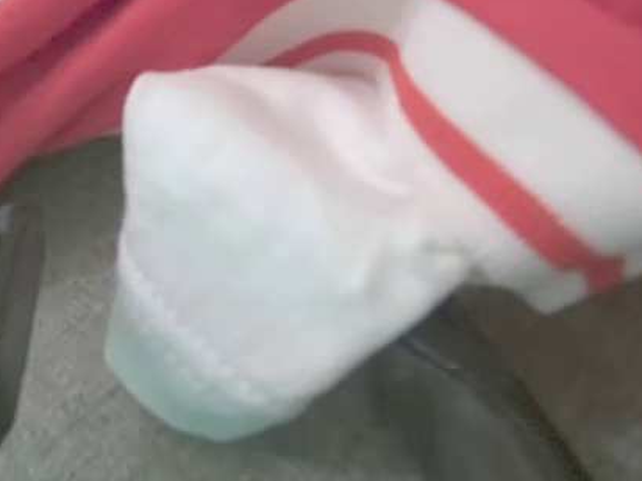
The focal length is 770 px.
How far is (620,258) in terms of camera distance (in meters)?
0.079

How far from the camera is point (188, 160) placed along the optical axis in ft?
0.288

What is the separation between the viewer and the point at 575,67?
0.077 meters

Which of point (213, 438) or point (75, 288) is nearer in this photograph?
point (213, 438)

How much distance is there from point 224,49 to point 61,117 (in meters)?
0.027

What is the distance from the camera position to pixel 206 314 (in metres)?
0.089

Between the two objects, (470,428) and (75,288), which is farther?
(75,288)

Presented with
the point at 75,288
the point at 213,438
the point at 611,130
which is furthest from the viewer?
the point at 75,288

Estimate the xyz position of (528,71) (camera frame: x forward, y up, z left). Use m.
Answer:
(0.079, 0.017, -0.021)

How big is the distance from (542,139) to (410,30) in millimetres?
22

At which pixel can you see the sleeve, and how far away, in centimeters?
(267, 239), 8.5 centimeters

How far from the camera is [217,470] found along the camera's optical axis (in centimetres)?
10.0

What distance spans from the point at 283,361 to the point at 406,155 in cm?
2.7

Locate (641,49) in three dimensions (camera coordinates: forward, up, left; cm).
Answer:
(7.7, 1.8, -3.0)

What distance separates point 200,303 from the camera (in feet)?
0.292

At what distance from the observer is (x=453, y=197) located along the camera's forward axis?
82mm

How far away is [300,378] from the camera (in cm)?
8.7
